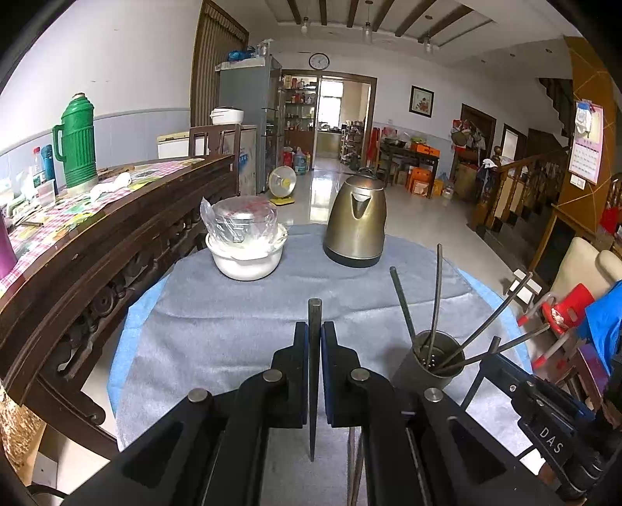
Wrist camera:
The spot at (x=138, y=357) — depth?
308 millimeters.

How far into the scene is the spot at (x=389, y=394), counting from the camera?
67 millimeters.

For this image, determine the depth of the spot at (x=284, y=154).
3808 millimeters.

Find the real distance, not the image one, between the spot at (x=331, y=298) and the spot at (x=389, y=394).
424 millimeters.

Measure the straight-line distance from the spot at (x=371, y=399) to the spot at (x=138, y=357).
410 millimeters.

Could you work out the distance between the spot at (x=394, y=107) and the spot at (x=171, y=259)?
4644 millimeters.

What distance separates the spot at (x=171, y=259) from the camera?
556 millimeters.

